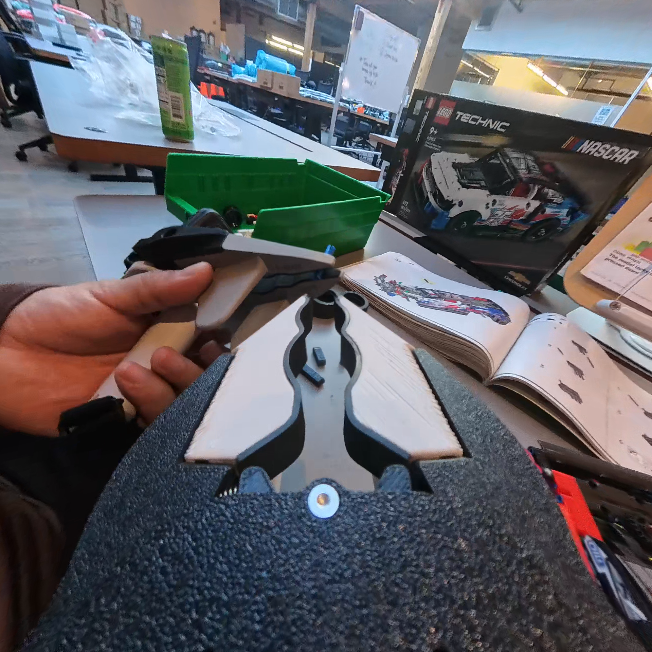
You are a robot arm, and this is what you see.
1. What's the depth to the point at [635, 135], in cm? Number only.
38.1
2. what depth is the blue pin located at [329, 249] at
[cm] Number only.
15.5
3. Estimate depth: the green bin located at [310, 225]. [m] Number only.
0.373
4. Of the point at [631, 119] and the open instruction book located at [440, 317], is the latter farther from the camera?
no
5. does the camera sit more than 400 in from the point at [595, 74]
no
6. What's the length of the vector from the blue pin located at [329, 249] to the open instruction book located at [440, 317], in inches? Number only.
9.7
